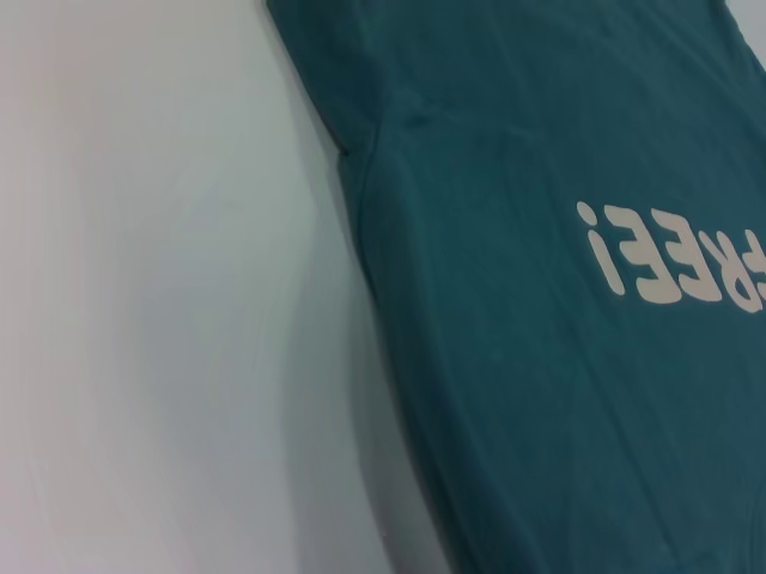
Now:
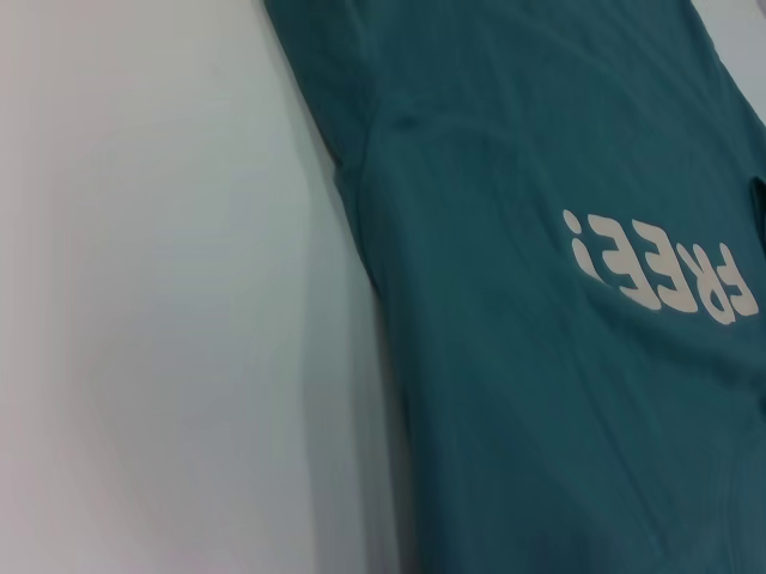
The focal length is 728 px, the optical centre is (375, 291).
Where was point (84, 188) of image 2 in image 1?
[83, 380]
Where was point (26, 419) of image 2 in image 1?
out of view
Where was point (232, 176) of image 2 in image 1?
[247, 329]
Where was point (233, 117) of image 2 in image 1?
[247, 256]
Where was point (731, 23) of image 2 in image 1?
out of view
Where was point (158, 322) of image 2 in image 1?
[168, 532]
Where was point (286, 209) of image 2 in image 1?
[307, 357]
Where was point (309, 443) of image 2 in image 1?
out of view
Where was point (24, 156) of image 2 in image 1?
[15, 353]
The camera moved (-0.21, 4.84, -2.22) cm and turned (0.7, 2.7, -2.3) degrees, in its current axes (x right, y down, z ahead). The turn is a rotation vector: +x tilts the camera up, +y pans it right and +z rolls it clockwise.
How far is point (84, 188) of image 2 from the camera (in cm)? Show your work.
In image 1: (83, 380)
Lens distortion: small
Without the rotation = (83, 380) rotated by (-0.7, -2.7, 2.3) degrees = (38, 378)
Disparity in y = 378 − 188 = 190 px
Pixels from centre = 378 − 291 = 87 px
Depth = (focal length × move down − pixels from centre × move ahead) ÷ disparity = (728 × 4.84 − 87 × (-2.22)) ÷ 190 = (3523.52 − (-193.14)) ÷ 190 = 3716.66 ÷ 190 = 19.6 cm
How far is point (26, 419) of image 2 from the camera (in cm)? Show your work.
In image 1: out of view, so can't triangulate
Depth ≈ 16.1 cm
